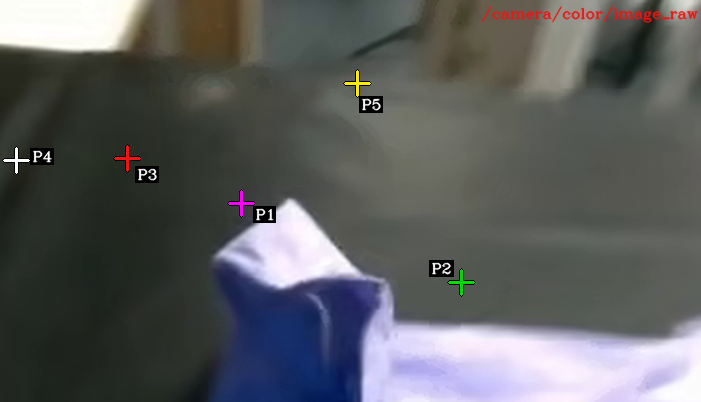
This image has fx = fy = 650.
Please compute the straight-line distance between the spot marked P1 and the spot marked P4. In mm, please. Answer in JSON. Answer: {"estimate_mm": 158}
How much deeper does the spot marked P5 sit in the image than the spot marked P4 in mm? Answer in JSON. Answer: {"estimate_mm": 144}
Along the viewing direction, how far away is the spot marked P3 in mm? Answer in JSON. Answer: {"estimate_mm": 453}
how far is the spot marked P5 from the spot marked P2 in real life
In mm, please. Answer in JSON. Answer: {"estimate_mm": 247}
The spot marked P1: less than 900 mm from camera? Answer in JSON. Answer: {"estimate": true}
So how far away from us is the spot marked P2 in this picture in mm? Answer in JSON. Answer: {"estimate_mm": 396}
